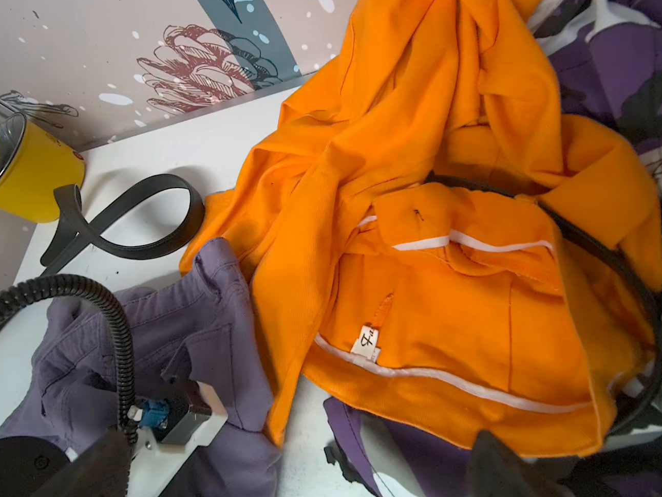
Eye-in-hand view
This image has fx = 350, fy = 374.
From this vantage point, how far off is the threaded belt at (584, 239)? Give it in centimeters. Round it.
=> Around 24 cm.
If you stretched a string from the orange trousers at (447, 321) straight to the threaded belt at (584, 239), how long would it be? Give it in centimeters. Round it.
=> Roughly 11 cm.
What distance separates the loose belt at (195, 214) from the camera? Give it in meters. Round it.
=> The loose belt at (195, 214) sits about 0.45 m away.
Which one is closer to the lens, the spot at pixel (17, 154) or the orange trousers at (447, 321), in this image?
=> The nearer one is the orange trousers at (447, 321).
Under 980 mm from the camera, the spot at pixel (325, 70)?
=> yes
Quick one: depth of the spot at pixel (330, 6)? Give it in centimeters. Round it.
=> Maybe 44 cm.
